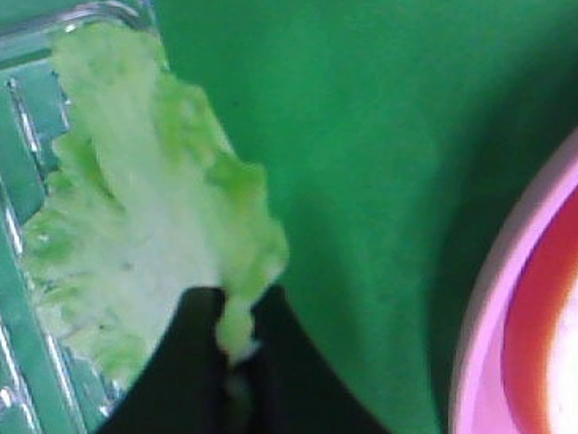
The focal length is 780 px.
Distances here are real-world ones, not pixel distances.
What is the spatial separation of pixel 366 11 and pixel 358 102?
21 mm

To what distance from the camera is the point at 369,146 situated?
0.188 meters

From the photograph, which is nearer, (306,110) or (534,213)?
(534,213)

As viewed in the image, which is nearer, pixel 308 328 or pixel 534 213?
pixel 534 213

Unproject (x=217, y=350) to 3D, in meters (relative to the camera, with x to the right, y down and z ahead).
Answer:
(-0.009, 0.017, 0.099)

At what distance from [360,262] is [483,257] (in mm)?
30

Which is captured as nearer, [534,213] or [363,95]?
[534,213]

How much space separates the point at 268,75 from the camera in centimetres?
18.1

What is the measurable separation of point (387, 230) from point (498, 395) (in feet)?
0.151

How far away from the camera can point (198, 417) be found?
0.274 feet

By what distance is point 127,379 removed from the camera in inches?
7.44

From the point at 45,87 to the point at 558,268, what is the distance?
0.123 meters

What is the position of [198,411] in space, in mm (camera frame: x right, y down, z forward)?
(-10, 20, 85)

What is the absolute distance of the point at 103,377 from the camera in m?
0.195

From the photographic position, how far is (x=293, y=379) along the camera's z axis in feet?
0.300

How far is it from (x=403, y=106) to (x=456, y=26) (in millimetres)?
22

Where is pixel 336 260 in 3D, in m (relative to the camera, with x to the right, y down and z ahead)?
(0.012, 0.011, 0.195)

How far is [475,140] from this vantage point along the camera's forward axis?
190 millimetres

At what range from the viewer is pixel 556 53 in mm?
186

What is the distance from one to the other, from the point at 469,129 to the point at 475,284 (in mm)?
39

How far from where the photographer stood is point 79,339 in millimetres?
187
